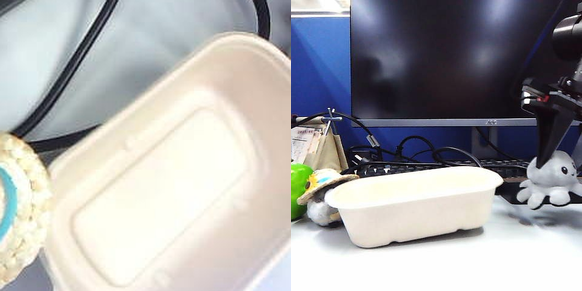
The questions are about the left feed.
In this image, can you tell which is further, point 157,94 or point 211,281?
point 211,281

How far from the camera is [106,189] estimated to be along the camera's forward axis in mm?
327

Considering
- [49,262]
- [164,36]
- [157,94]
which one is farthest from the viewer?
[164,36]

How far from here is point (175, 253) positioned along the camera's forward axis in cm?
33.7

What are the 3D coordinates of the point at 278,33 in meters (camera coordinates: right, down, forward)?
(0.100, -0.085, 0.432)

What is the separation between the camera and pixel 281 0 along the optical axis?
0.443m

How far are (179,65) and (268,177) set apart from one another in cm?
11.7

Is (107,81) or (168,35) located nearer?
(107,81)

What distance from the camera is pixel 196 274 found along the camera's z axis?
335mm

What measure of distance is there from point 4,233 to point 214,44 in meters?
0.157

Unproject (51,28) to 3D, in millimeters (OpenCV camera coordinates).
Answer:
(-59, -73, 342)

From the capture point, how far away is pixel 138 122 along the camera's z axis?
0.316 m

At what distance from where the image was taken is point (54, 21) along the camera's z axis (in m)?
0.345

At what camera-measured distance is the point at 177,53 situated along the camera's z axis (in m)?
0.383

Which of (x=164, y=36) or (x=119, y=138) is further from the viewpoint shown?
(x=164, y=36)

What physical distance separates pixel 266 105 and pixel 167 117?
0.062 metres

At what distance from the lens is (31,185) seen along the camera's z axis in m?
0.248

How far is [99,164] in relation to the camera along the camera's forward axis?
12.12 inches

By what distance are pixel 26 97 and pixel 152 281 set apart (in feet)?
0.423

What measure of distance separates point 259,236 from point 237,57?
0.364 feet

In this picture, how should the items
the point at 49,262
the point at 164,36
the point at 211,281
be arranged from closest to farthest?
the point at 49,262
the point at 211,281
the point at 164,36

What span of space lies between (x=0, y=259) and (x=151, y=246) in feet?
0.374

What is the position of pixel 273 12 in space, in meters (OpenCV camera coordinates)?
(0.097, -0.102, 0.435)
